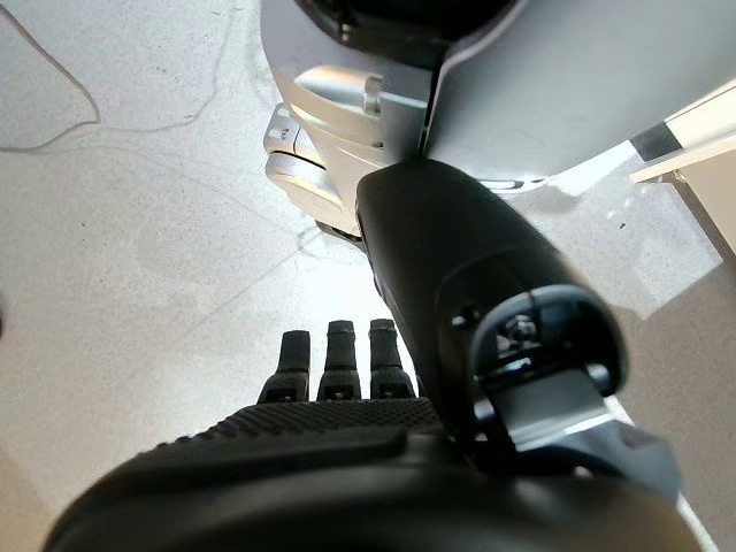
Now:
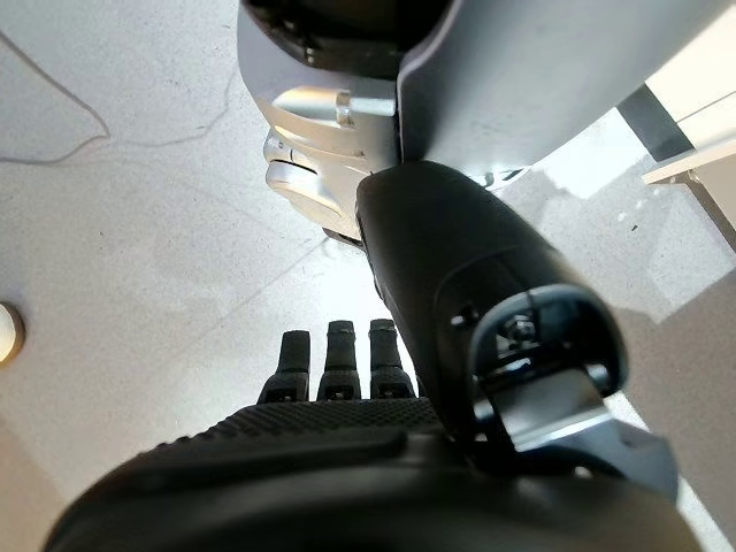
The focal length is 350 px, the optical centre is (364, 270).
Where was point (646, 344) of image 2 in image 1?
[632, 339]
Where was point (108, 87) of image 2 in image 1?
[91, 73]
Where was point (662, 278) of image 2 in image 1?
[648, 276]
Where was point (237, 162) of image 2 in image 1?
[227, 153]
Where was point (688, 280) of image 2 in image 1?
[672, 277]
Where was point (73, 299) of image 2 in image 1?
[53, 293]
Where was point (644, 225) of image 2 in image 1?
[632, 224]
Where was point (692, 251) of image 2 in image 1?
[677, 249]
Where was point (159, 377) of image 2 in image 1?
[144, 374]
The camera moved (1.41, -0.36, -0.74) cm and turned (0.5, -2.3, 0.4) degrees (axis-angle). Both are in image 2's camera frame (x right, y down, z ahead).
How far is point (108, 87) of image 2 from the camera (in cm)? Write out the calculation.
Match in image 1: (91, 73)
Lens distortion: small
Corrected for the turn = (91, 73) rotated by (-0.5, 2.3, -0.4) degrees = (113, 85)
Shift in x = 113 − 108 = 5 px, too small to triangulate
Depth by eye ≈ 75.9 cm
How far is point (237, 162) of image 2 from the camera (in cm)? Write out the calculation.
Match in image 1: (227, 153)
Lens distortion: small
Corrected for the turn = (227, 153) rotated by (-0.5, 2.3, -0.4) degrees = (243, 159)
Shift in x = 243 − 237 = 6 px, too small to triangulate
Depth by eye ≈ 74.3 cm
